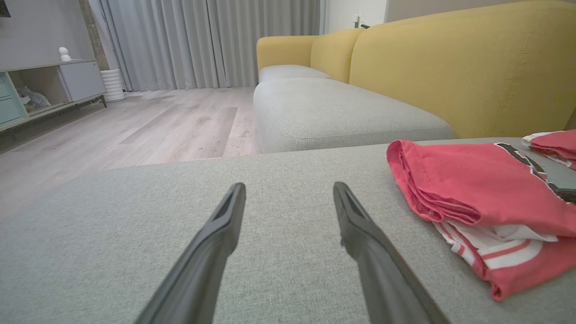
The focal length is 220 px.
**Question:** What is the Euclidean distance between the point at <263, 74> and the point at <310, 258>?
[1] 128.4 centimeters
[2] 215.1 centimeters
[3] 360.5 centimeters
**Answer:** [2]

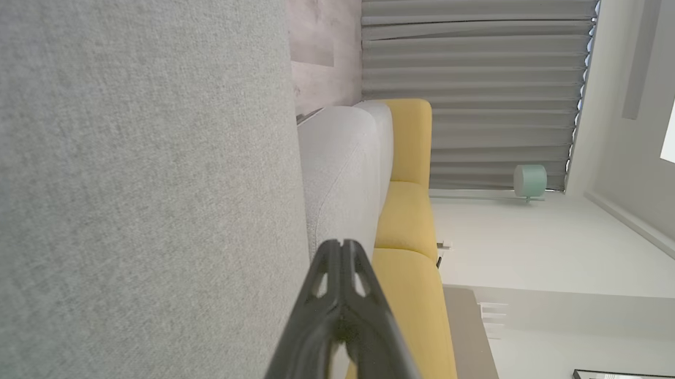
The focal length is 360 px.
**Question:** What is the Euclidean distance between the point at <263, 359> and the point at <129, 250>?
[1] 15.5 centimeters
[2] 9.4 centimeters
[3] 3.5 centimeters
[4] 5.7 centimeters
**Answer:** [1]

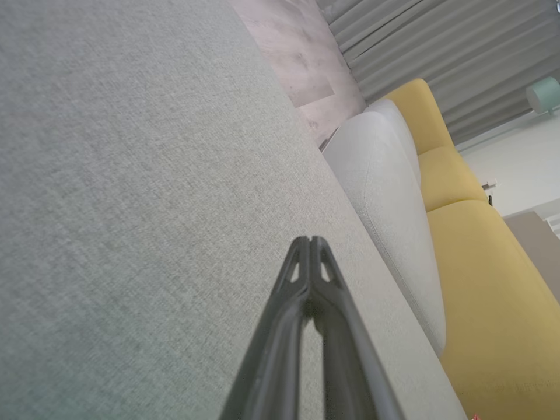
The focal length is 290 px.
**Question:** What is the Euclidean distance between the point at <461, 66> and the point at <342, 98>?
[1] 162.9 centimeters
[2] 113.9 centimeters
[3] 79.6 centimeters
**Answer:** [1]

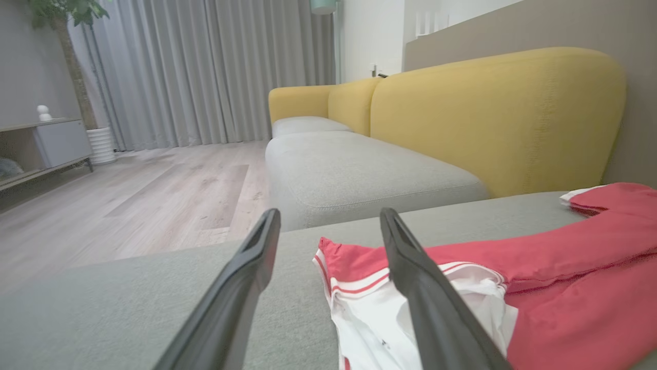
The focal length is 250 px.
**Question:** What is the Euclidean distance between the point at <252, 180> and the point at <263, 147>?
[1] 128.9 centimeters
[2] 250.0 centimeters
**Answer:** [1]

